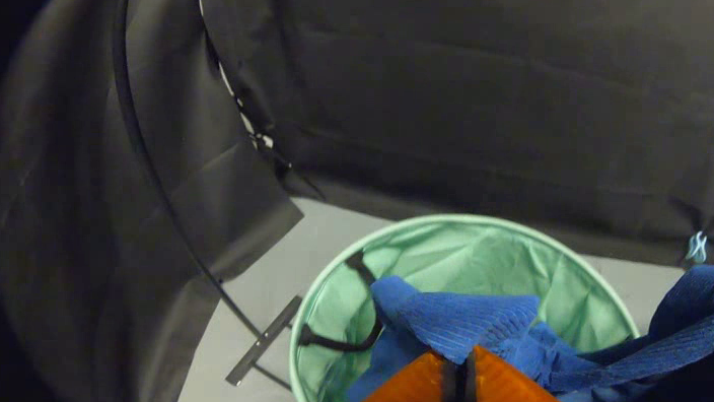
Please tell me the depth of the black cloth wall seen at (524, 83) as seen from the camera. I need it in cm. Roughly 58.5 cm.
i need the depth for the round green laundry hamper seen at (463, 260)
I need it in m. 0.395 m.
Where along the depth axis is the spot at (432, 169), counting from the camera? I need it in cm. Roughly 82.6 cm.
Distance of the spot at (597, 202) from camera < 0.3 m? Nope.
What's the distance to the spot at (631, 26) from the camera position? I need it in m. The camera is 0.395 m from the spot at (631, 26).
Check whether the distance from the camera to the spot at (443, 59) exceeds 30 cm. Yep.
